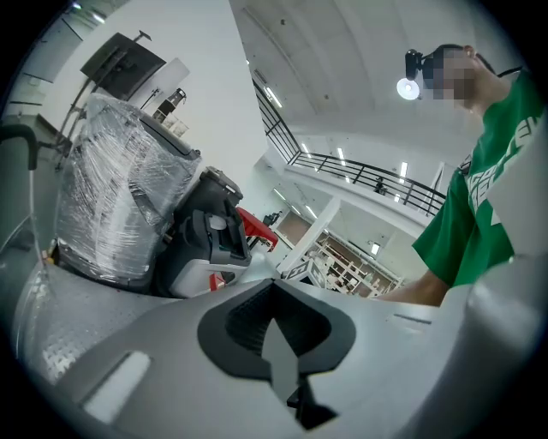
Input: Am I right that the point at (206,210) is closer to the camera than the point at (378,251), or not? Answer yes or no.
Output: yes
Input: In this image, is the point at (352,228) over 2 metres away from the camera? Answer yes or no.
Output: yes
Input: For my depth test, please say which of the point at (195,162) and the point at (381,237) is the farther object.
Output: The point at (381,237), it's more distant.
